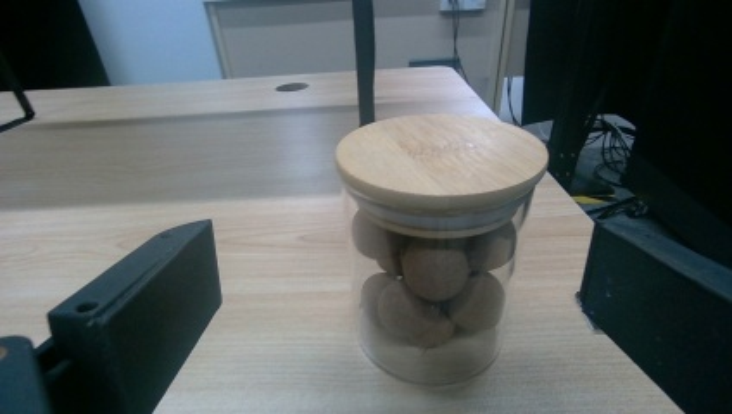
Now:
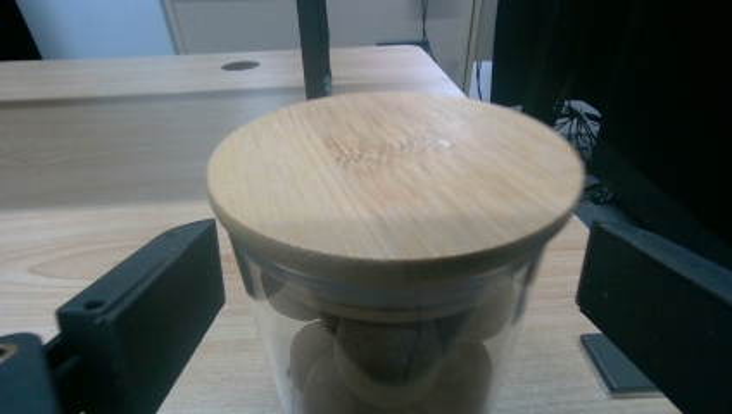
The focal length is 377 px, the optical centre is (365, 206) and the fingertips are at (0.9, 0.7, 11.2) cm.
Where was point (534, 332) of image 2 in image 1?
[541, 291]
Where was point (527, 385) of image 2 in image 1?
[533, 323]
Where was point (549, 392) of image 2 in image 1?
[549, 328]
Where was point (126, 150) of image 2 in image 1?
[207, 158]
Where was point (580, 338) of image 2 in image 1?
[575, 294]
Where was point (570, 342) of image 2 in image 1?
[568, 298]
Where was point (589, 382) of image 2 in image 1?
[579, 323]
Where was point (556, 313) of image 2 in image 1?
[559, 279]
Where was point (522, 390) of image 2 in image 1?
[529, 326]
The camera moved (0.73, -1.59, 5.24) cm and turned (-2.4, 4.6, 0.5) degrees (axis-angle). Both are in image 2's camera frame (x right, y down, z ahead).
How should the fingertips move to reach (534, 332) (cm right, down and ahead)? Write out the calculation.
Match in image 1: (541, 291)
Lens distortion: small
With the camera's turn undone = (541, 291) rotated by (2.4, -4.6, -0.5) degrees = (505, 271)
Disparity in y = 271 - 332 = -61 px
Pixels from centre = 271 - 206 = 65 px
Depth = (focal length * move down - pixels from centre * move ahead) / disparity = (377 * (-1.59) - 65 * 5.24) / (-61) = (-599.43 - 340.6) / (-61) = -940.03 / (-61) = 15.4 cm
Right of the camera = (x - centre x) * depth / focal length = (534 - 365) * 15.4 / 377 = 6.9 cm
Down from the camera = (y - centre y) * depth / focal length = (332 - 206) * 15.4 / 377 = 5.1 cm
From the fingertips = (right, down, depth) - fingertips = (6.9, 5.1, 15.4) - (0.9, 0.7, 11.2) = (6.0, 4.4, 4.2) cm
Between the fingers? no
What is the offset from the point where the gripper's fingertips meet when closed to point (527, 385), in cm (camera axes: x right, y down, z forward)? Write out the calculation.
Match in image 1: (533, 323)
Lens distortion: small
With the camera's turn undone = (533, 323) rotated by (2.4, -4.6, -0.5) degrees = (497, 301)
Disparity in y = 301 - 385 = -84 px
Pixels from centre = 301 - 206 = 95 px
Depth = (focal length * move down - pixels from centre * move ahead) / disparity = (377 * (-1.59) - 95 * 5.24) / (-84) = (-599.43 - 497.8) / (-84) = -1097.23 / (-84) = 13.1 cm
Right of the camera = (x - centre x) * depth / focal length = (527 - 365) * 13.1 / 377 = 5.6 cm
Down from the camera = (y - centre y) * depth / focal length = (385 - 206) * 13.1 / 377 = 6.2 cm
From the fingertips = (right, down, depth) - fingertips = (5.6, 6.2, 13.1) - (0.9, 0.7, 11.2) = (4.7, 5.5, 1.9) cm
Between the fingers? no
